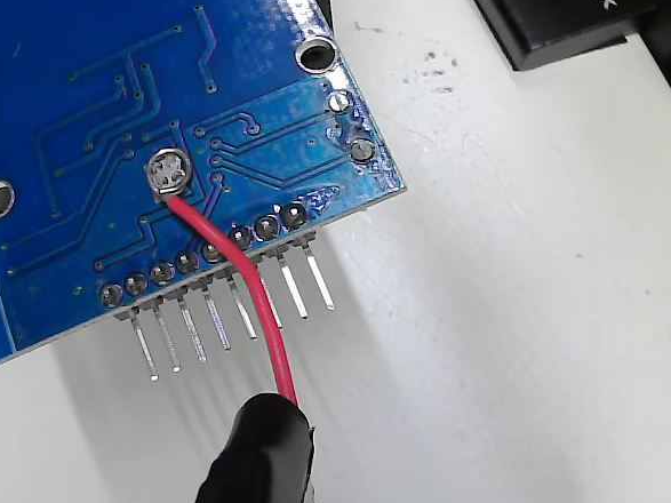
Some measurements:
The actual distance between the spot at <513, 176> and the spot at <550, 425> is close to 0.07 meters.
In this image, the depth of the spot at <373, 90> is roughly 0.23 meters.
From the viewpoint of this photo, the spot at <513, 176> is 0.22 meters away.
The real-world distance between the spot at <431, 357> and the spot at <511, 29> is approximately 0.10 meters.
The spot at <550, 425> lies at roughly 0.20 meters from the camera.
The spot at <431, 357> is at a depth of 0.21 meters.
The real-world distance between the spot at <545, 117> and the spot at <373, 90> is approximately 0.05 meters.
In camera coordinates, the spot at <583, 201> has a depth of 0.22 meters.
